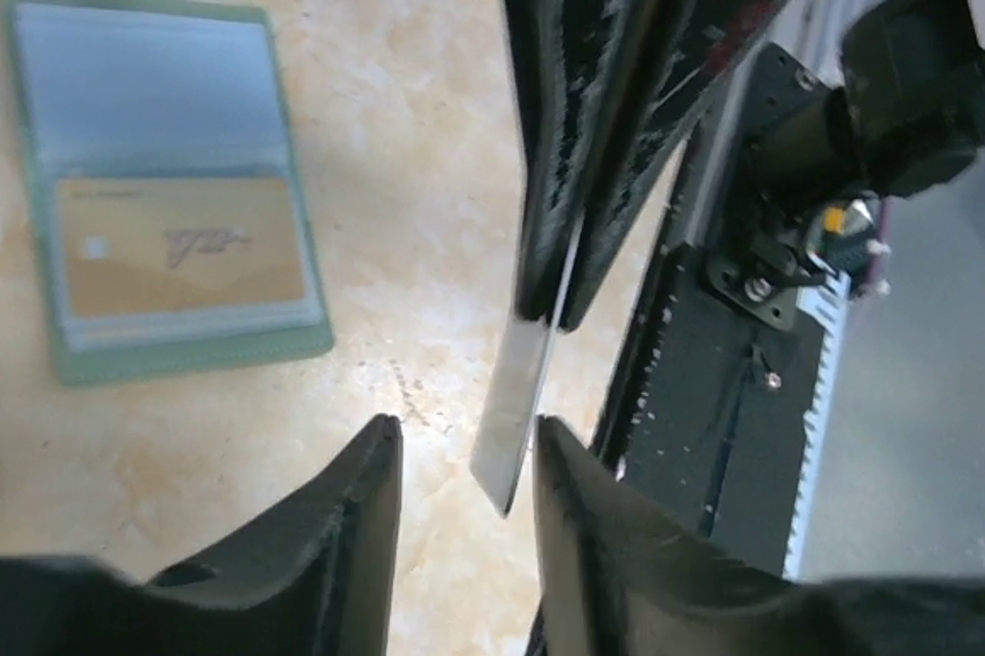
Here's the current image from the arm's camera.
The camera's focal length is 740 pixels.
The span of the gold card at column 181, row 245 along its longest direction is 85 mm.
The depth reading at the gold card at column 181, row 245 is 279 mm.
